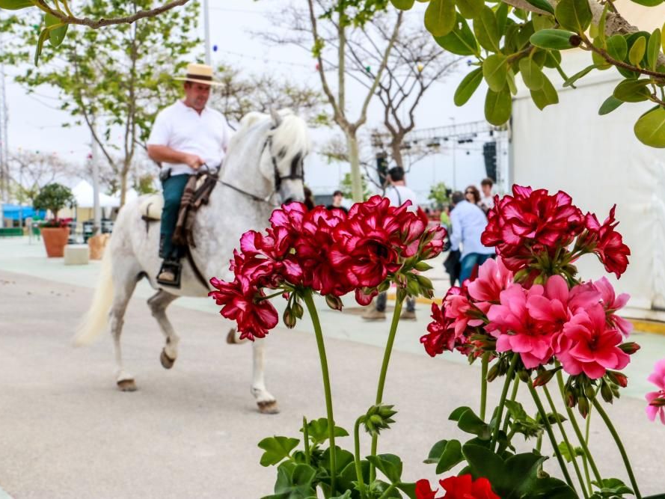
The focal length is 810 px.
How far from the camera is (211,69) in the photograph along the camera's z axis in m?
6.50

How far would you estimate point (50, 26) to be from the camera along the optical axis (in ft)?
4.78

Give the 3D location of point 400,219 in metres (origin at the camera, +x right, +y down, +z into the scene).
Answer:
(0.11, -0.05, 1.30)

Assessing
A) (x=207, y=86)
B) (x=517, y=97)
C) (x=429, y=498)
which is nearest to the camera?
(x=429, y=498)

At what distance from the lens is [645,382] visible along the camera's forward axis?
6.33 m

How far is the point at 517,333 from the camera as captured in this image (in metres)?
1.25

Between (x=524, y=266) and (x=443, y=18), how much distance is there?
523 millimetres

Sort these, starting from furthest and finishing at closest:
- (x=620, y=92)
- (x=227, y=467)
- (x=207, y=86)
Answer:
(x=207, y=86)
(x=227, y=467)
(x=620, y=92)

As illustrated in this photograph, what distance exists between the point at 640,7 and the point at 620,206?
241 cm

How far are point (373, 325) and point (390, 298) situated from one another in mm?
3153

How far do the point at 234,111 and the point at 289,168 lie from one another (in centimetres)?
2747

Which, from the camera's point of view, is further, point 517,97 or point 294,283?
point 517,97

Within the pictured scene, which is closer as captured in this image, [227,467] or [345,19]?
[227,467]

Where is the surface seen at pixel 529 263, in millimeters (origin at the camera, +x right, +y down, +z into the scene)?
(313, 23, 1289)

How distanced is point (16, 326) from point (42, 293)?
4.61 meters

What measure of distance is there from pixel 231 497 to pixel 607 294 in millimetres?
2768

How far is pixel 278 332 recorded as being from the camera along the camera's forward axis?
925 centimetres

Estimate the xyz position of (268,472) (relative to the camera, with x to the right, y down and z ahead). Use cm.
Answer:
(-32, 112, 409)

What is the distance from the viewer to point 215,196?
586cm

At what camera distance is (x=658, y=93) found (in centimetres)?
416

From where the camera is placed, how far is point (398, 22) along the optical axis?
13862 mm

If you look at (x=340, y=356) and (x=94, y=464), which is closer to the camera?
(x=94, y=464)

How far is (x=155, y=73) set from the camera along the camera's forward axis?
21.0m
